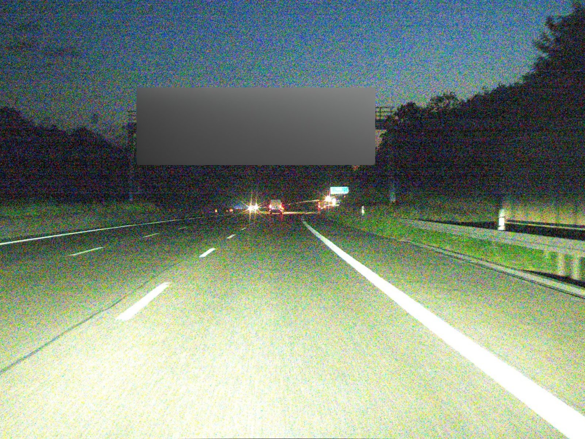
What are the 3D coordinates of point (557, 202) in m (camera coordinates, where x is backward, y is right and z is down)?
(-34.31, 7.22, -0.46)

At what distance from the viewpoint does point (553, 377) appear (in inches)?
434

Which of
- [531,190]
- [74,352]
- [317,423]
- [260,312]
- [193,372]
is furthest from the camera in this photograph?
[531,190]

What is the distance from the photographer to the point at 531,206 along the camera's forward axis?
37.9 meters

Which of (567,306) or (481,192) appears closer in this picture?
(567,306)

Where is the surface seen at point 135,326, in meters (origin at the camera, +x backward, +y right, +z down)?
(-15.10, -1.90, 1.28)

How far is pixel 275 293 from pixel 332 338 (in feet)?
21.6

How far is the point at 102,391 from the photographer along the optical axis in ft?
32.4

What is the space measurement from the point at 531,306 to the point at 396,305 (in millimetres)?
2005

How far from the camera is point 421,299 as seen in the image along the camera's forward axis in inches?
764

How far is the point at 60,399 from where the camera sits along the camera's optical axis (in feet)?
31.4

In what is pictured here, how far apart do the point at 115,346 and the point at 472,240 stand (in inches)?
1053

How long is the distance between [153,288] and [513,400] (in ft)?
40.6

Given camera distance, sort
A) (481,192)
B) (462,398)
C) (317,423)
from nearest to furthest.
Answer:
(317,423) → (462,398) → (481,192)

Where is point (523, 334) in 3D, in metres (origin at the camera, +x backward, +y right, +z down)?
(-14.60, 2.68, 1.33)

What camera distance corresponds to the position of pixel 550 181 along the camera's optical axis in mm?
35150

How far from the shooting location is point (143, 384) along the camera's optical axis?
10.4 m

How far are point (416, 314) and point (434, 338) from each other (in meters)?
3.05

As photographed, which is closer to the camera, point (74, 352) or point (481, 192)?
point (74, 352)

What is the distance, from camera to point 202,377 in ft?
35.8

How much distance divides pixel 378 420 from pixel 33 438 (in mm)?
2395

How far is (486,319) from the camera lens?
16566 millimetres

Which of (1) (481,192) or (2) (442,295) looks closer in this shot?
(2) (442,295)
